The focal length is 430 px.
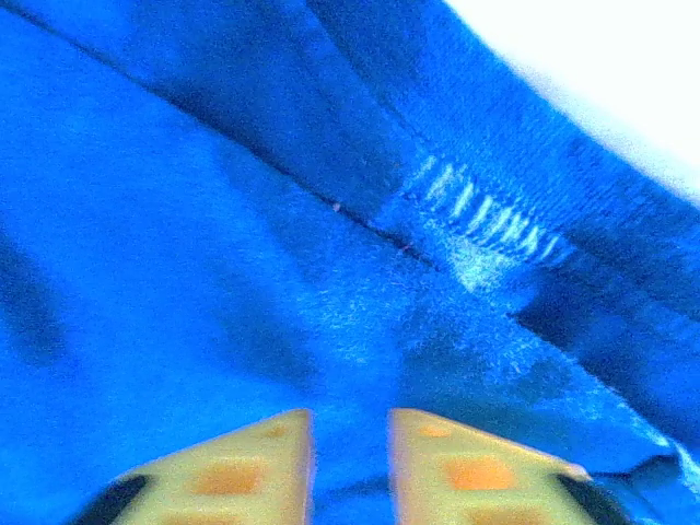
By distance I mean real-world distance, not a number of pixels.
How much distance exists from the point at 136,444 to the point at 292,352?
5.2 centimetres

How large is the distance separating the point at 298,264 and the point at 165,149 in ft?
0.109

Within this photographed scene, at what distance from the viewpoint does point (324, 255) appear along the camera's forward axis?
0.274 ft

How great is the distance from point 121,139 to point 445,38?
0.062m

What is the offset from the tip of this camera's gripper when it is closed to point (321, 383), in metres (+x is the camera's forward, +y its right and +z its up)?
(0.002, -0.007, 0.010)

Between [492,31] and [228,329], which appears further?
[228,329]

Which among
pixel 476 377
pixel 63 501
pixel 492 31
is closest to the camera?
pixel 492 31

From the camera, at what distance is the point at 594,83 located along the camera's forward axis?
0.230 ft

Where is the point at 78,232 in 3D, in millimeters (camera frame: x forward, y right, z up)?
(90, -57, 7)

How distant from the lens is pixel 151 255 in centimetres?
9.0

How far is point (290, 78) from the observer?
7.7 cm

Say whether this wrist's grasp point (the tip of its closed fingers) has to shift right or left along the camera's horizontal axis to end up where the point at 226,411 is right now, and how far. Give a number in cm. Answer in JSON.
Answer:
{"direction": "left", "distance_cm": 3.0}

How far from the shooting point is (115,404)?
10.5cm

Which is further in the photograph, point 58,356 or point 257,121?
point 58,356

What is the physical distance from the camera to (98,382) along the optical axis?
10.3 cm

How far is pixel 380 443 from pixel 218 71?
86mm

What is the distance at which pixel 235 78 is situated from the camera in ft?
0.253

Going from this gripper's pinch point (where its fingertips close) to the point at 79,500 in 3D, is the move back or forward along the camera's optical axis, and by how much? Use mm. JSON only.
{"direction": "forward", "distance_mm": 22}

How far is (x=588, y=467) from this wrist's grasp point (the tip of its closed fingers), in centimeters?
5.5

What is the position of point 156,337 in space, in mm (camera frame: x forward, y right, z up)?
(97, -44, -16)

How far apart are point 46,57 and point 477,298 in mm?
92

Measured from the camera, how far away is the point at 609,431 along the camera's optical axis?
9.2 cm

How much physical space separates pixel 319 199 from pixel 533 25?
46 millimetres

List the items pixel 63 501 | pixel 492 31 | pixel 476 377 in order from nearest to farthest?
pixel 492 31, pixel 476 377, pixel 63 501

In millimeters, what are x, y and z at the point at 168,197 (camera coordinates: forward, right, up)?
(84, -36, 14)

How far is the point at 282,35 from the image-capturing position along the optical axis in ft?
0.247

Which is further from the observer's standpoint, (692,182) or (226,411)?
(226,411)
